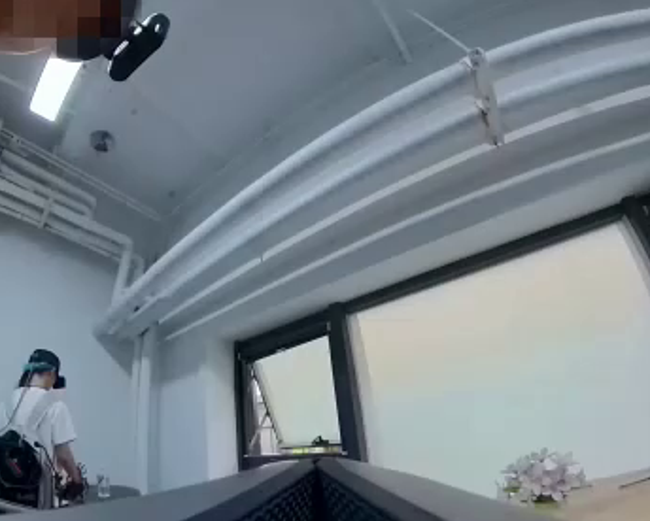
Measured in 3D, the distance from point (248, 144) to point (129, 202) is 135.4 centimetres.
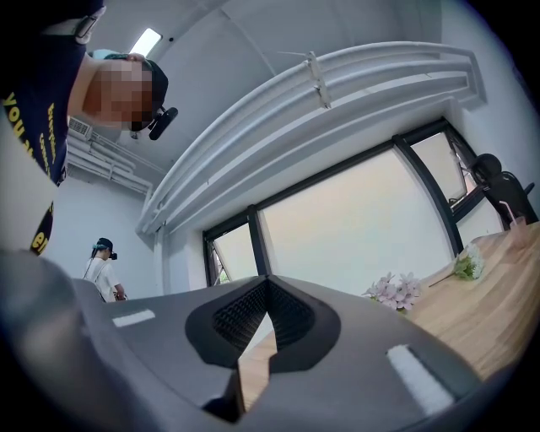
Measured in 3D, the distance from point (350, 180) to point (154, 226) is 269.2 centimetres.
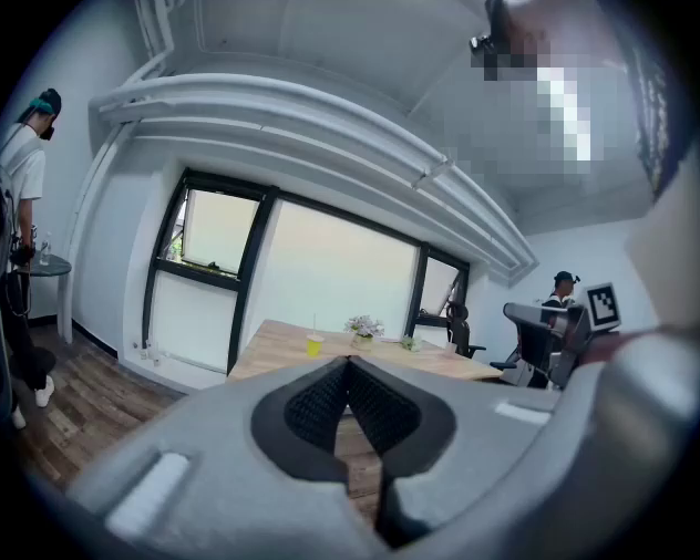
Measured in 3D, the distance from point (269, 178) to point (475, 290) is 275.3 centimetres.
